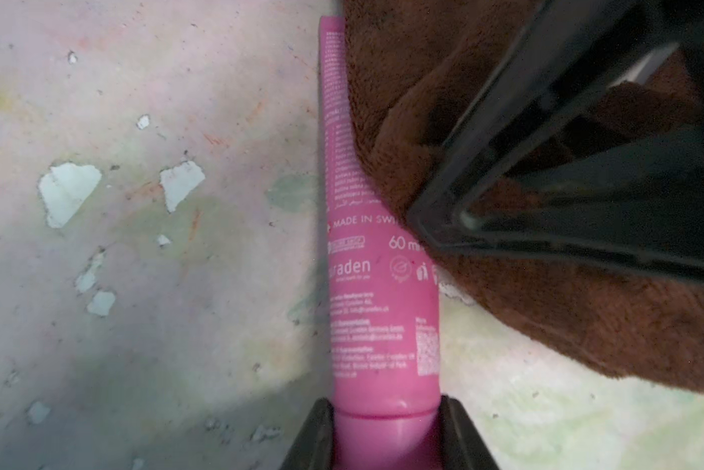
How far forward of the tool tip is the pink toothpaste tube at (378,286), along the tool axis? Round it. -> The pink toothpaste tube at (378,286) is 0.01 metres ahead.
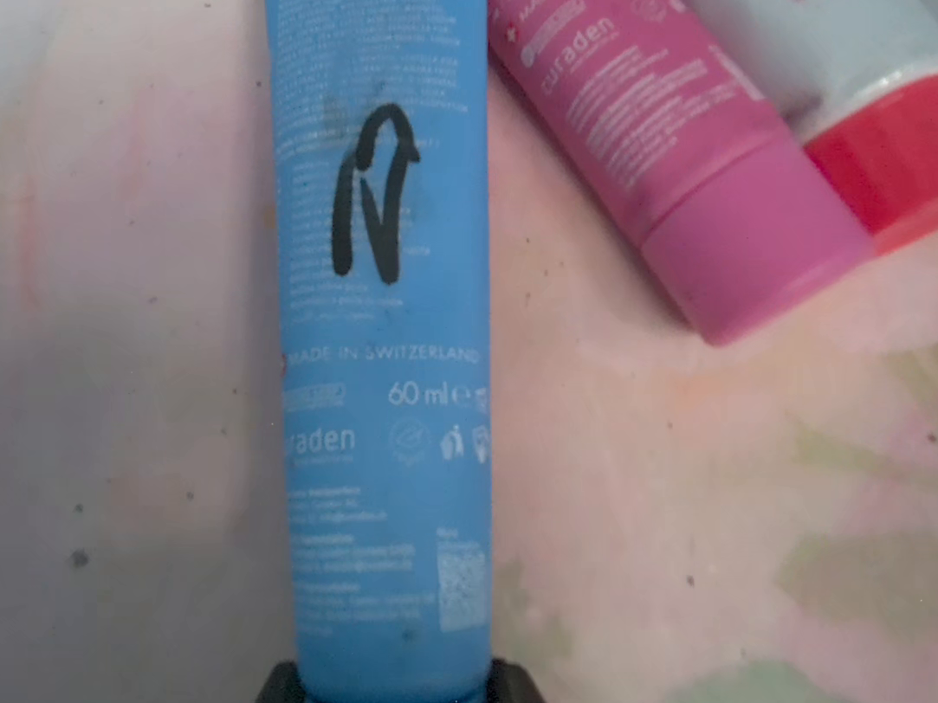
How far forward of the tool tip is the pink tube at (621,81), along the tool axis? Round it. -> The pink tube at (621,81) is 0.05 metres ahead.
